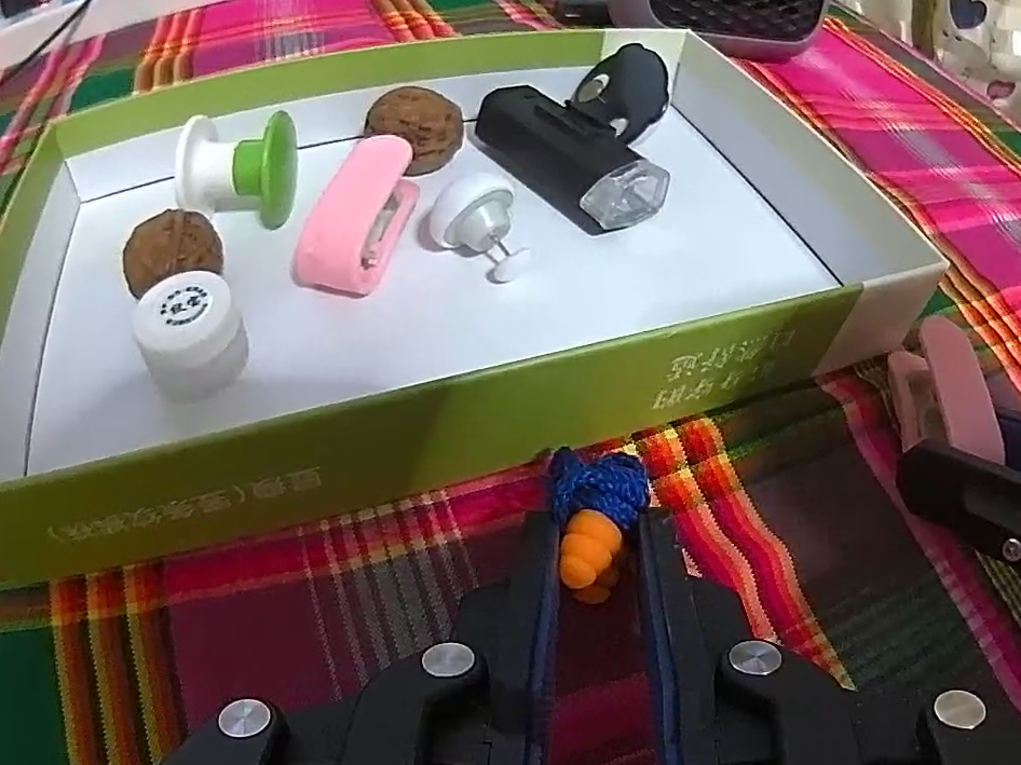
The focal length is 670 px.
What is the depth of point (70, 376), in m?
0.133
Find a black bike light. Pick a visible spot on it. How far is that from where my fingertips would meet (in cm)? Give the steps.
Where the fingertips would meet: pixel (594, 533), depth ≈ 13.1 cm
Black bike light: pixel (556, 150), depth ≈ 19.3 cm
Forward = object depth - fingertip depth = 19.3 - 13.1 = 6.2 cm
Right of the fingertips ≈ -1.2 cm
Down from the fingertips ≈ -9.8 cm
Straight-line distance = sqrt(forward^2 + right^2 + down^2) = sqrt(6.2^2 + (-1.2)^2 + (-9.8)^2) = 11.7 cm
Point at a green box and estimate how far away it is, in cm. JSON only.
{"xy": [299, 466], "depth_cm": 10.7}
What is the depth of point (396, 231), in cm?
17.6
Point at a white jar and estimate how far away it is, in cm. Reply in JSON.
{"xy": [191, 335], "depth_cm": 12.7}
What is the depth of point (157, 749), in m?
0.088
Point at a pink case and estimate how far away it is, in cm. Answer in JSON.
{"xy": [340, 222], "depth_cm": 15.4}
